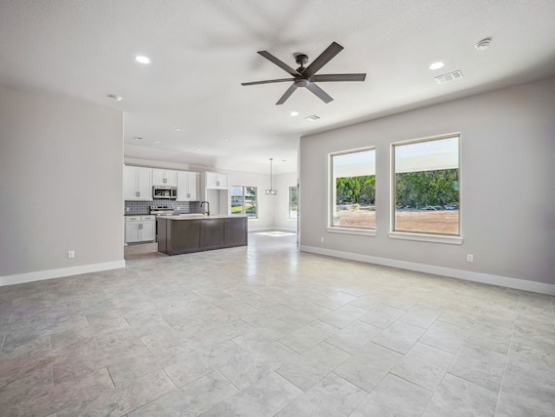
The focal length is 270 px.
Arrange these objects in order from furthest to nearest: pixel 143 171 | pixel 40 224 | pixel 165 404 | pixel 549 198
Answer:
pixel 143 171 > pixel 40 224 > pixel 549 198 > pixel 165 404

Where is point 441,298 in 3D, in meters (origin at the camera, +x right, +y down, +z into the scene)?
(2.12, 1.16, 3.44)

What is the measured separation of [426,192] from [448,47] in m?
2.55

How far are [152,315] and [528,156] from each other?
5326 mm

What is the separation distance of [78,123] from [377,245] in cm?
592

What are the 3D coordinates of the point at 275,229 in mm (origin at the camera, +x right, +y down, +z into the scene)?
(-91, 958, 12572)

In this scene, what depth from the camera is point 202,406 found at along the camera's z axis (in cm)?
159

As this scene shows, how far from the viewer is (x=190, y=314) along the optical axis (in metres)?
2.95

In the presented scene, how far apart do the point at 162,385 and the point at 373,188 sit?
4992 mm

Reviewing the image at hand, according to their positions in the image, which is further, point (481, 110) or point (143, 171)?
point (143, 171)

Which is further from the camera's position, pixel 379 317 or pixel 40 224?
pixel 40 224

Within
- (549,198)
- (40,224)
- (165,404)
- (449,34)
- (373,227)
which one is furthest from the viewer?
(373,227)

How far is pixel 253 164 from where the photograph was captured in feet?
37.2

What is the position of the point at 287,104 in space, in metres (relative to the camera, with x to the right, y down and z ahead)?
(0.17, -1.83, 4.74)

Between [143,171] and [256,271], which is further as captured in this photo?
[143,171]

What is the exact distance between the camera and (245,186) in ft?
37.6

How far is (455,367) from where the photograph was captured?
1.99 metres

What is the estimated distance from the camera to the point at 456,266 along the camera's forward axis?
440cm

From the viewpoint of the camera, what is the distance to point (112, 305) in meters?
3.23

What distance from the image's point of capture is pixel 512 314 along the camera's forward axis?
9.60 ft

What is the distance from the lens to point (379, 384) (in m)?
1.80

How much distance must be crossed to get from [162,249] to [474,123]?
6.94 metres

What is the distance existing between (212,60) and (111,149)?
289 centimetres
